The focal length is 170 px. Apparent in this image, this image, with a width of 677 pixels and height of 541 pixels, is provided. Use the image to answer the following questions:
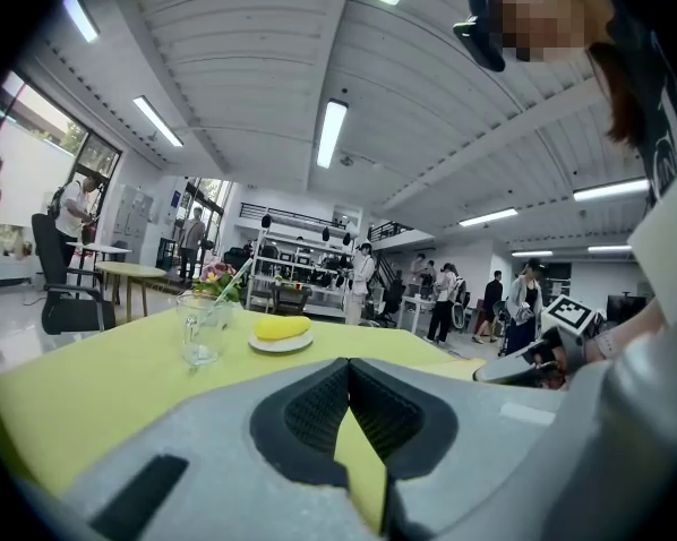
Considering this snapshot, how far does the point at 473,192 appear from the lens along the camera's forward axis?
250.9 centimetres

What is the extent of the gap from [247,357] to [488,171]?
339.0cm

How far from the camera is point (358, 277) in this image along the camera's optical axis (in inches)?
99.97

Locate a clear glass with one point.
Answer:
(200, 327)

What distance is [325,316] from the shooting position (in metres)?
3.475

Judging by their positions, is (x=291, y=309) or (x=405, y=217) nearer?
(x=291, y=309)

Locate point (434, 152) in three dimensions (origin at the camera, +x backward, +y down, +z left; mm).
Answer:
(-1969, -1726, -1357)

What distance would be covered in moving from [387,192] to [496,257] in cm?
392.8

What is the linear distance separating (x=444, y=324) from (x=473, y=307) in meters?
2.200

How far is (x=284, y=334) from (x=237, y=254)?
3.724 m

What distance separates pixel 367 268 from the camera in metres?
2.536

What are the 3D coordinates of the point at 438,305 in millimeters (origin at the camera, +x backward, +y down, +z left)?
(-3057, 690, -2005)

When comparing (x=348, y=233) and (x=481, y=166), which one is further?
(x=348, y=233)

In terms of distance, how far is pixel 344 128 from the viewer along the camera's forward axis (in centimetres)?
196.5

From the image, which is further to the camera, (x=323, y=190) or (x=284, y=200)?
(x=284, y=200)

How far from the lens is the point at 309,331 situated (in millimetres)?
452

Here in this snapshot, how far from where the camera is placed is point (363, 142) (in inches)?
85.20

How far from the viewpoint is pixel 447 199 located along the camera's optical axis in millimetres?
3035
